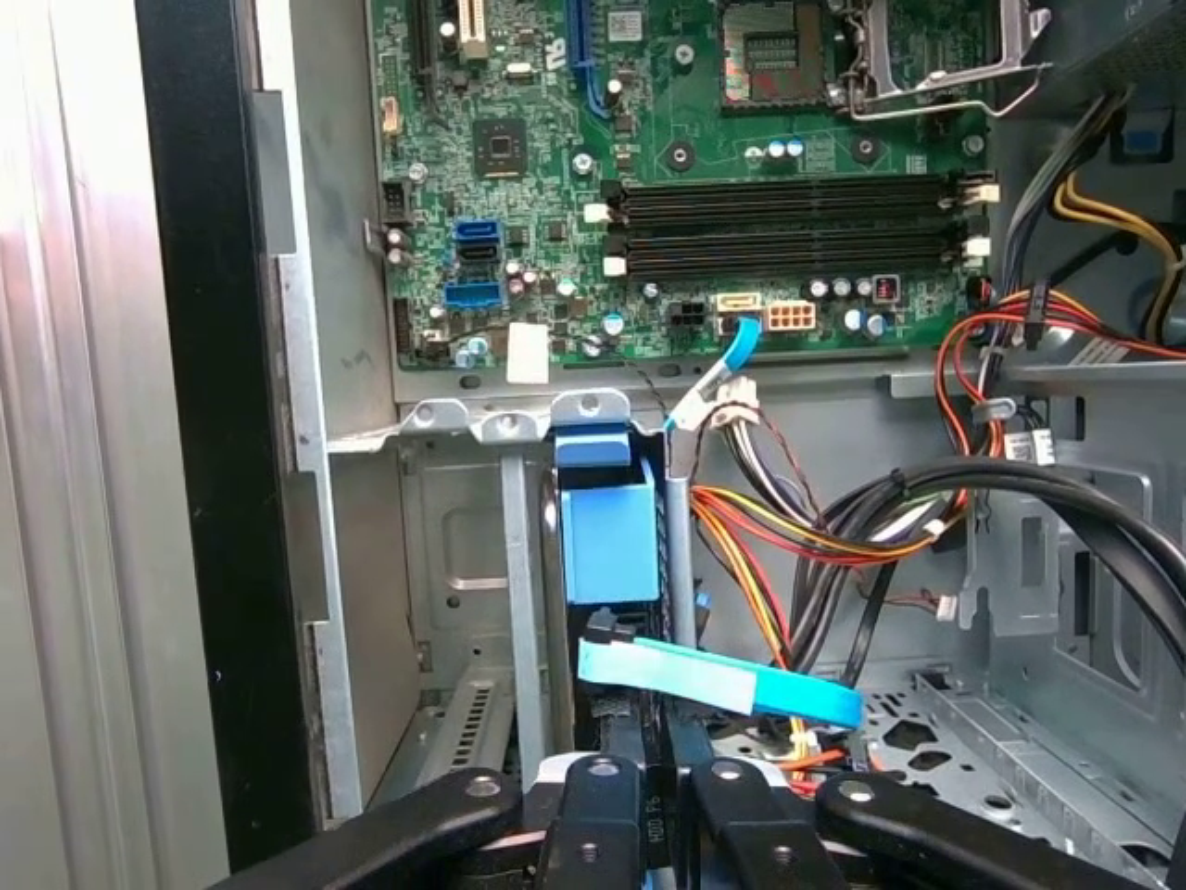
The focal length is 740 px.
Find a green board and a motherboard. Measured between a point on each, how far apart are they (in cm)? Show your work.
Green board: at (664, 47), depth ≈ 29.0 cm
Motherboard: at (627, 177), depth ≈ 29.4 cm
Gap across the image ≈ 5.3 cm
Depth gap = 29.4 − 29.0 = 0.4 cm
Straight-line distance = √(gap across the image² + depth gap²) = √(5.3² + 0.4²) = 5.3 cm
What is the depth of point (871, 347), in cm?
30.2
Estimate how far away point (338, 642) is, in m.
0.156
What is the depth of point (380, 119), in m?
0.289
